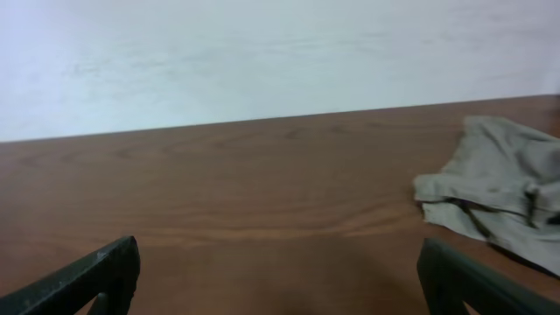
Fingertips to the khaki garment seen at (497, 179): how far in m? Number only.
0.301

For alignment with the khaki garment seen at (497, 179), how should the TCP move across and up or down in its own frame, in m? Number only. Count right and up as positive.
0.227, -0.072

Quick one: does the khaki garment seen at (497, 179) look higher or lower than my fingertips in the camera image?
higher

